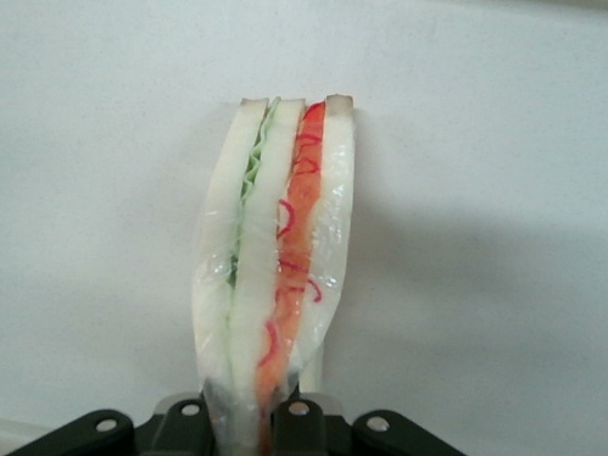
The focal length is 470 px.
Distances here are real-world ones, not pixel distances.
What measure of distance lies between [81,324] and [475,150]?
0.689 feet

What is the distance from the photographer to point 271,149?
0.17m

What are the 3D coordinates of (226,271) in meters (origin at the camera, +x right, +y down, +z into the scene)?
(-0.024, 0.013, 0.144)

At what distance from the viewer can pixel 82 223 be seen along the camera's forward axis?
228 mm

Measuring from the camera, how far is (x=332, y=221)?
0.15 metres

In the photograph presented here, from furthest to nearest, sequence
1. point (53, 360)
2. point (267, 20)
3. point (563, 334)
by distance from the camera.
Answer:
point (53, 360) > point (563, 334) > point (267, 20)

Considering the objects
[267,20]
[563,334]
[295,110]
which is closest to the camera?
[295,110]

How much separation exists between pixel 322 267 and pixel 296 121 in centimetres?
5.9

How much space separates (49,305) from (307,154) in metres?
0.17

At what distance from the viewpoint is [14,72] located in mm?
214

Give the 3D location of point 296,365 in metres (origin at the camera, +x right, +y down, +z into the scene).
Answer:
(-0.002, 0.039, 0.136)

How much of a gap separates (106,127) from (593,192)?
22.2 cm

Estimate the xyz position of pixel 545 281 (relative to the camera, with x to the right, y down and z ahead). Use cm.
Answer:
(11.1, 2.4, 21.9)

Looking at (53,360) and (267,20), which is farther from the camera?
(53,360)

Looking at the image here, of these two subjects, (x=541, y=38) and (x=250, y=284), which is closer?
(x=250, y=284)

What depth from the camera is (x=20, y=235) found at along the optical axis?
0.23 meters

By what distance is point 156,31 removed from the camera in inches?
8.11

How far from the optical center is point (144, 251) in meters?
0.23

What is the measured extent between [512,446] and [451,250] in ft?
0.35

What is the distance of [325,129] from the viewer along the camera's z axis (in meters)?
0.17

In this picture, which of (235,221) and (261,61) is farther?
(261,61)

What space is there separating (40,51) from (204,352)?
166 millimetres

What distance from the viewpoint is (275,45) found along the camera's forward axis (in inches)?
8.04
